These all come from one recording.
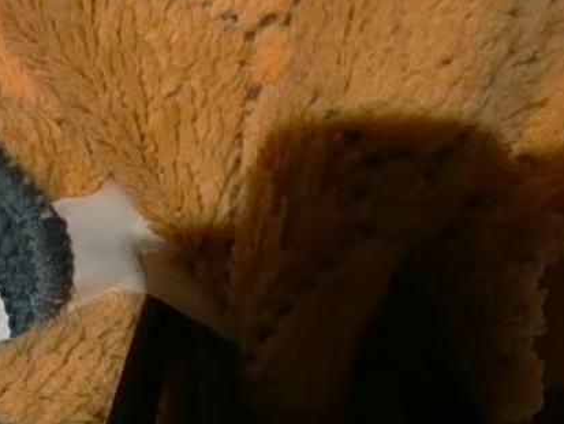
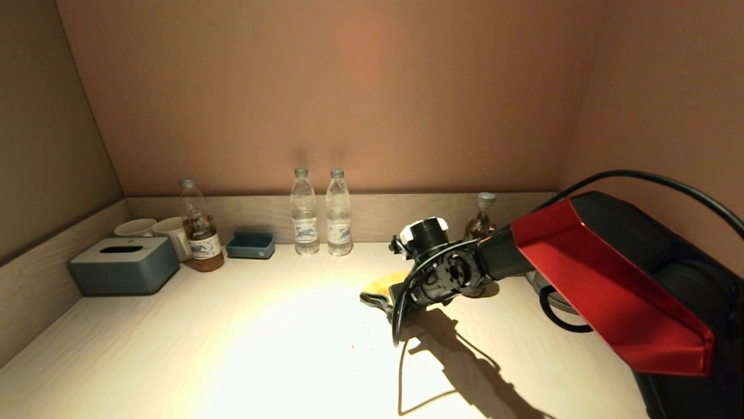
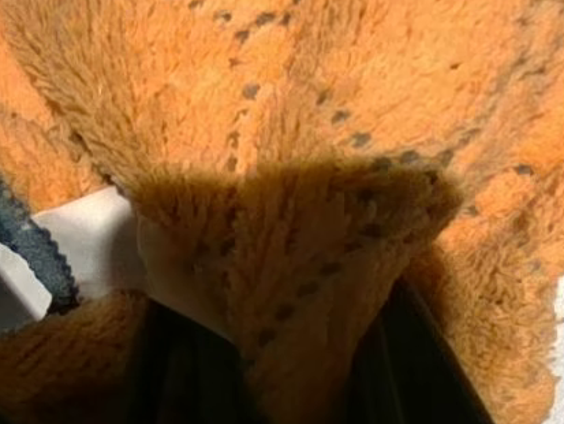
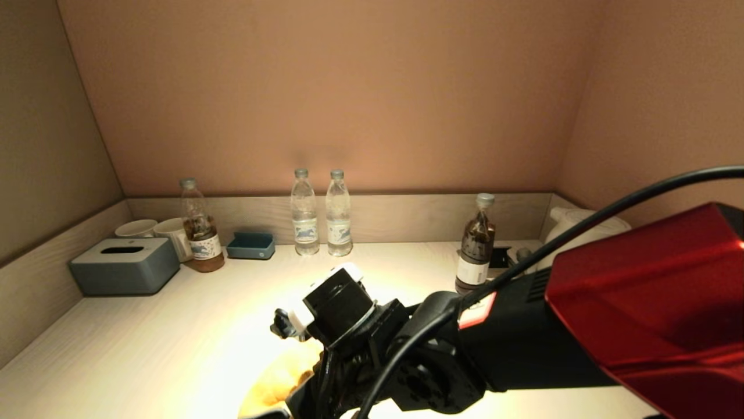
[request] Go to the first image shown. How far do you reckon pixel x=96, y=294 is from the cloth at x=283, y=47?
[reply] Approximately 0.040 metres
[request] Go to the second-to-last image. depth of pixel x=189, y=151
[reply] Approximately 0.115 metres
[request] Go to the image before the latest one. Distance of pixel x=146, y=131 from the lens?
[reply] Approximately 0.116 metres
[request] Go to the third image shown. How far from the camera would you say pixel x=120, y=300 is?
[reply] Approximately 0.120 metres
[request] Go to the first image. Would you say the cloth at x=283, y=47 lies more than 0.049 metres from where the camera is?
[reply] Yep
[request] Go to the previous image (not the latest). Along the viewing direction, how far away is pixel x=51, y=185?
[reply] Approximately 0.123 metres
